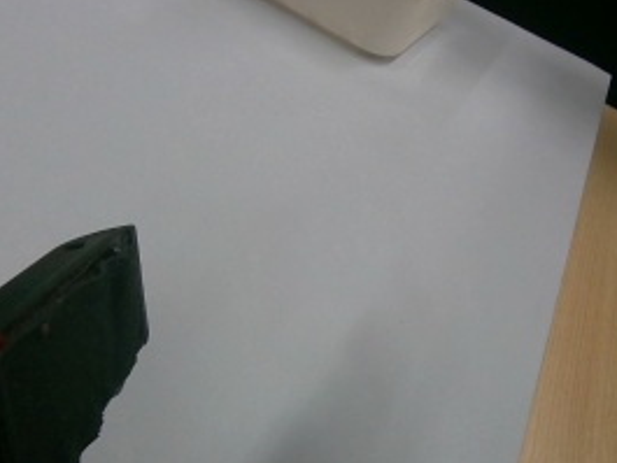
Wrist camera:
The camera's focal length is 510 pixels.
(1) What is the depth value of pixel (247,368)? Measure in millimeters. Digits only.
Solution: 168
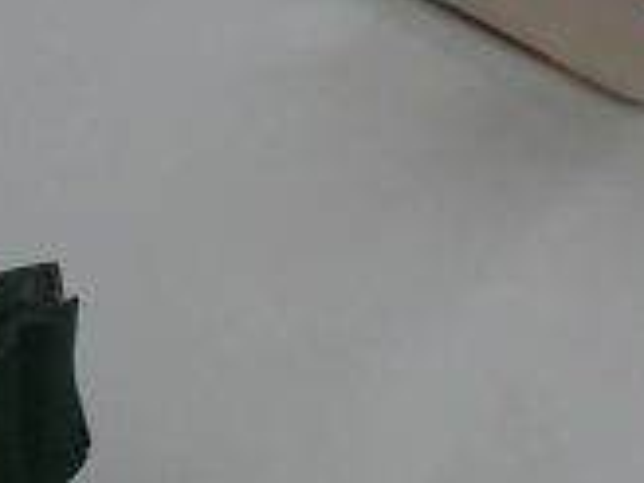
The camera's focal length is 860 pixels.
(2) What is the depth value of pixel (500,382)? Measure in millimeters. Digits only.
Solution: 228
